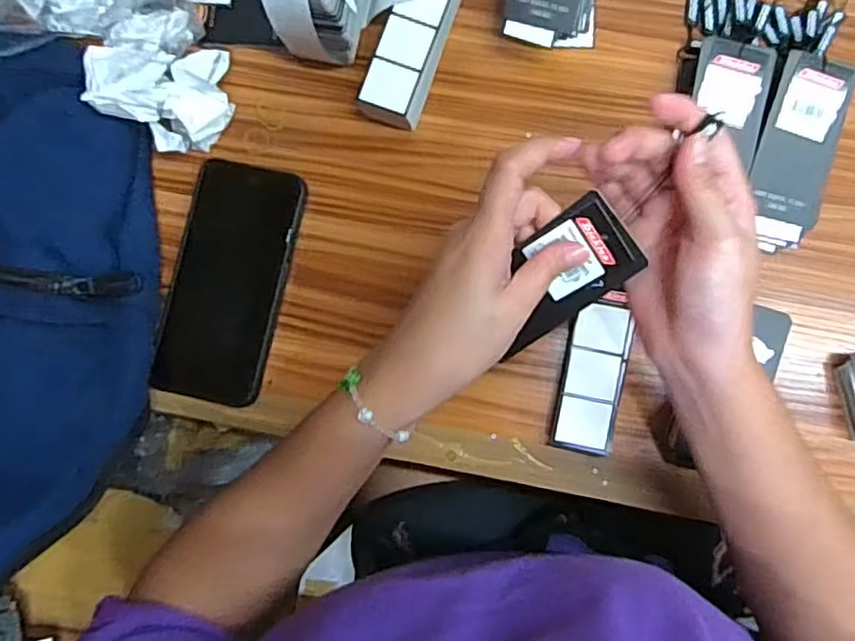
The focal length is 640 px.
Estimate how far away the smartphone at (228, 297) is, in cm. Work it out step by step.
Edges: (257, 165), (201, 400)
True size across the line of sight ~ 17.3 cm
Apparent size = sqrt((257 - 201)**2 + (400 - 165)**2) = 242 px
Distance = focal length * true size / apparent size = 640 * 17.3 / 242 = 45.8 cm
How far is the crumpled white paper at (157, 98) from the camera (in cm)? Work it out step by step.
Edges: (81, 98), (229, 98)
True size across the line of sight ~ 10.2 cm
Apparent size = 229 - 81 = 148 px
Distance = focal length * true size / apparent size = 640 * 10.2 / 148 = 44.1 cm
